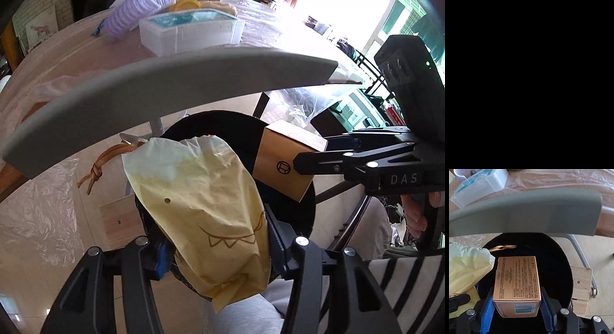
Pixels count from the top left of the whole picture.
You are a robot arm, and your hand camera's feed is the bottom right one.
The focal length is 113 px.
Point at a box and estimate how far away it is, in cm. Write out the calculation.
Location: (517, 281)
Opposite edges: (494, 288), (539, 286)
Size in the image = sqrt((539 - 494)**2 + (288 - 286)**2) = 45 px
Real size ~ 4.2 cm
Distance from the camera = focal length * real size / size in the image = 113 * 4.2 / 45 = 10.5 cm
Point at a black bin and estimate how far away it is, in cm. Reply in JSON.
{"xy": [556, 257], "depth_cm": 18.6}
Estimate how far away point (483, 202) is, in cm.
8.0
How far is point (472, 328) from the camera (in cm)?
6.3
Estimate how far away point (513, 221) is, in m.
0.086
